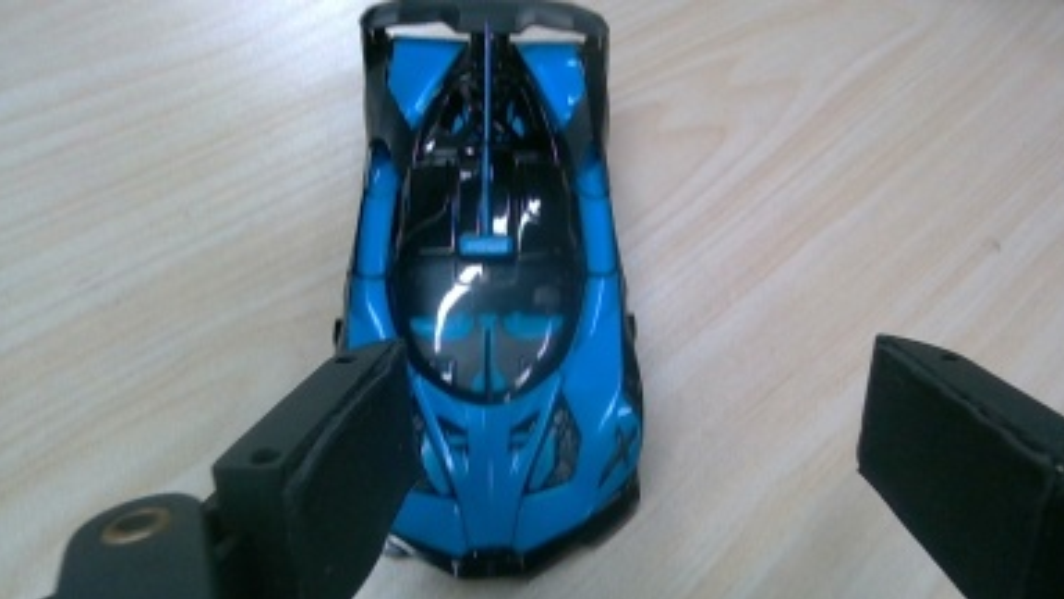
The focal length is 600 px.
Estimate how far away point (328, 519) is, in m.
0.07
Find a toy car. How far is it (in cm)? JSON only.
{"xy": [483, 275], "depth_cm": 13.7}
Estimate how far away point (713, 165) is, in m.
0.20
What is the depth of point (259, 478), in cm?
6.1
